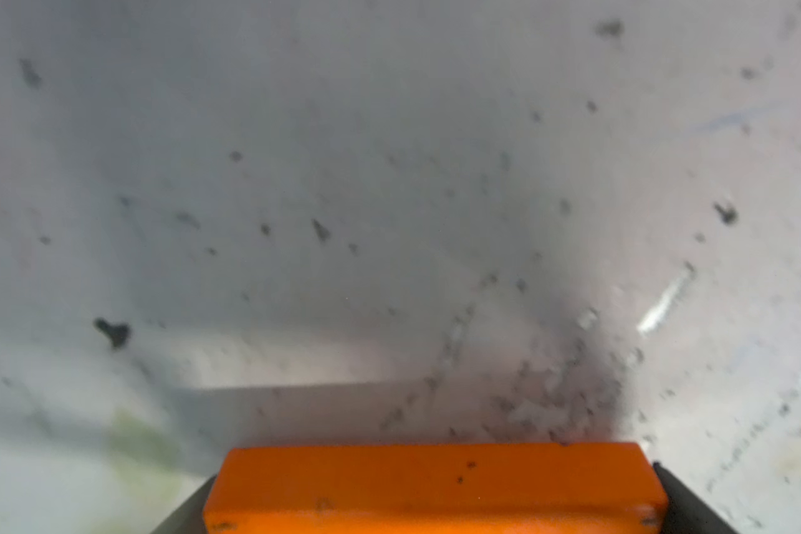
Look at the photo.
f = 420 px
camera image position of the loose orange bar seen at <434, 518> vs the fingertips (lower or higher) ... Lower.
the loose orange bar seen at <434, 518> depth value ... 0.076 m.
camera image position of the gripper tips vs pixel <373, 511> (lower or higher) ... Higher.
